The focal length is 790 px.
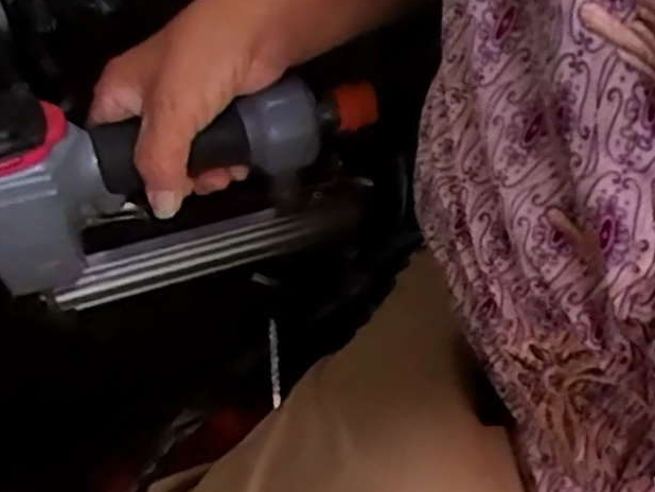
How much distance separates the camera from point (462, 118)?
11.44 inches

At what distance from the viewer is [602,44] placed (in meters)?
0.200

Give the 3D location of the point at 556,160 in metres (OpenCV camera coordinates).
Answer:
(0.073, -0.027, 0.250)

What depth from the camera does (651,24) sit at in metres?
0.187

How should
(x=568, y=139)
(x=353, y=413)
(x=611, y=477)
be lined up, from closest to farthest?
1. (x=568, y=139)
2. (x=611, y=477)
3. (x=353, y=413)

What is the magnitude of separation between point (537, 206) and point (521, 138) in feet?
0.075

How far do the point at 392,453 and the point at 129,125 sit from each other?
0.737 ft

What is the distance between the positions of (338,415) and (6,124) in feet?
0.706

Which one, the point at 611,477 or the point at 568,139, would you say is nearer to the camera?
the point at 568,139

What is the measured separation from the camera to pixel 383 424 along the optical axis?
0.374 metres

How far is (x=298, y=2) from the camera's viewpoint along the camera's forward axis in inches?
16.57

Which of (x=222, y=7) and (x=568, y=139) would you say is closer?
(x=568, y=139)

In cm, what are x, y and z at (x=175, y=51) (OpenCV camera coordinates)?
(-7.7, -9.9, 40.4)

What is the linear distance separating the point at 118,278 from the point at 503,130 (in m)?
0.315

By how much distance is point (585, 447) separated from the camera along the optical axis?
0.287 metres

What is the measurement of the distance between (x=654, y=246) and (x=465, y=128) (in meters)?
0.100

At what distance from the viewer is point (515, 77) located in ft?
0.831

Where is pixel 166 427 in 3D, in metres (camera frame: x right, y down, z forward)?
(-0.173, 0.196, 0.851)

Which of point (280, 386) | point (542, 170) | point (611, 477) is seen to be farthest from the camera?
point (280, 386)

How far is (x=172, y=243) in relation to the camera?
50.6 centimetres

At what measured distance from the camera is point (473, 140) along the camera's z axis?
287 mm

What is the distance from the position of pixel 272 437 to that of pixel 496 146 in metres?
0.196

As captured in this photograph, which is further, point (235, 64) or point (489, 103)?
point (235, 64)
